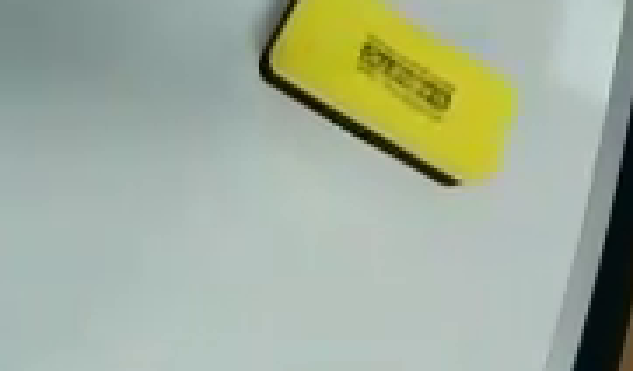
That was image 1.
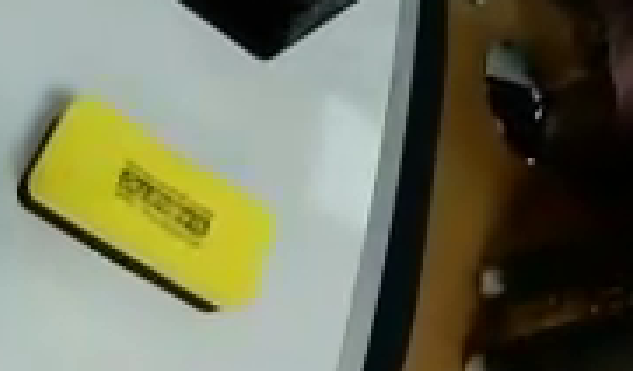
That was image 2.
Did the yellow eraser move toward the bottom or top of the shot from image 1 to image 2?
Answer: bottom
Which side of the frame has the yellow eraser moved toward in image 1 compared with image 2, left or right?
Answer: right
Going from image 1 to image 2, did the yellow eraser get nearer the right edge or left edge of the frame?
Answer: left edge
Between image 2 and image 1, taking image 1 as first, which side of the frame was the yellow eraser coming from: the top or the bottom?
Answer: the top
